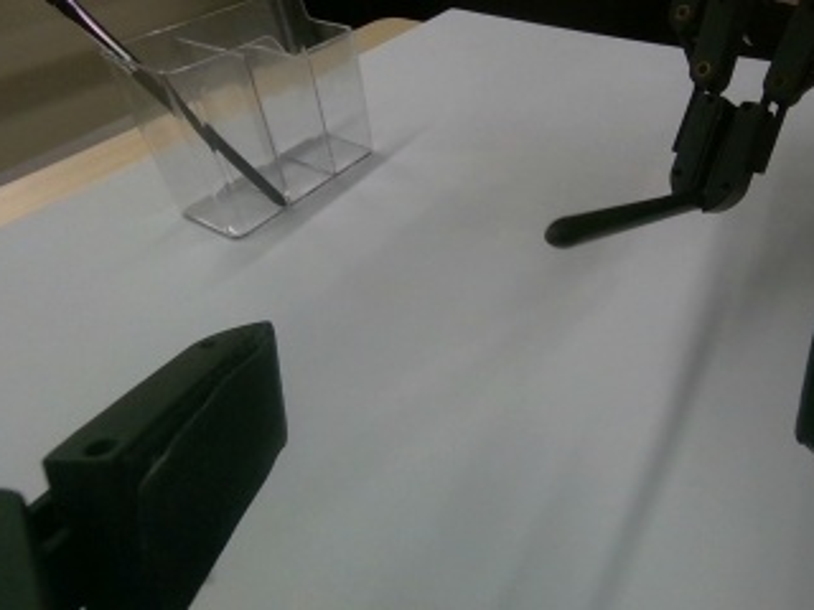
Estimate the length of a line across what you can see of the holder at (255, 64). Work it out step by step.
Real span ≈ 13.3 cm
Edges: (152, 153), (356, 62)
Apparent span = sqrt((356 - 152)^2 + (153 - 62)^2) = 223 px
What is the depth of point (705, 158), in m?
0.20
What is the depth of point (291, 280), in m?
0.30
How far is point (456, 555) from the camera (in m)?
0.19
